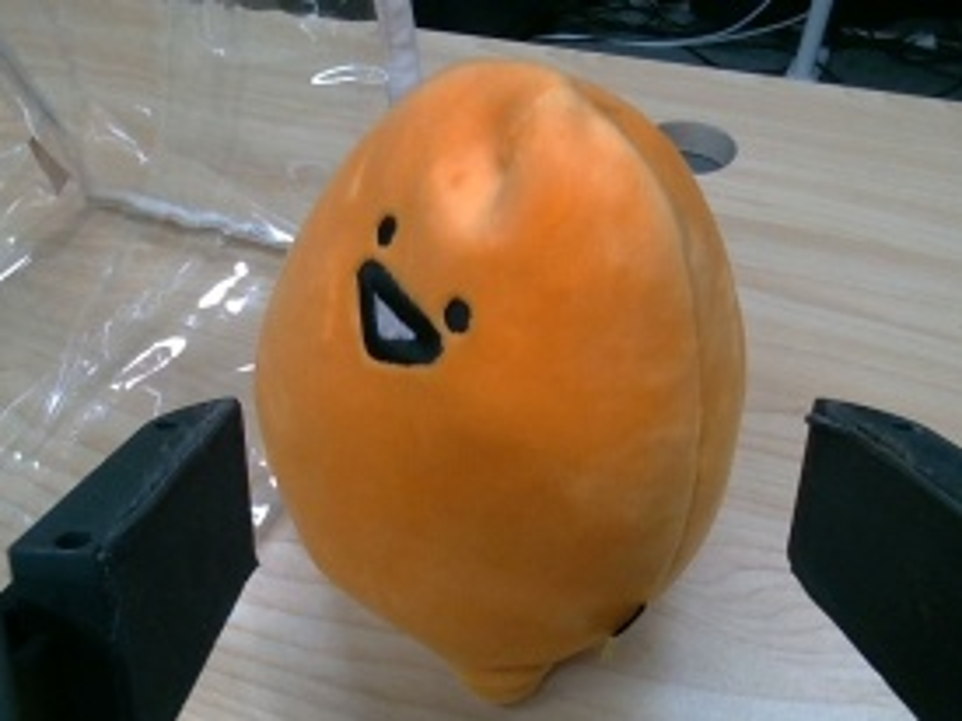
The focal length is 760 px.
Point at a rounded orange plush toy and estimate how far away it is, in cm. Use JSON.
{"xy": [501, 358], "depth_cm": 13.2}
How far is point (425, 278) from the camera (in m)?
0.138
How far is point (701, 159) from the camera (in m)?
0.367
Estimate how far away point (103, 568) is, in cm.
6.5
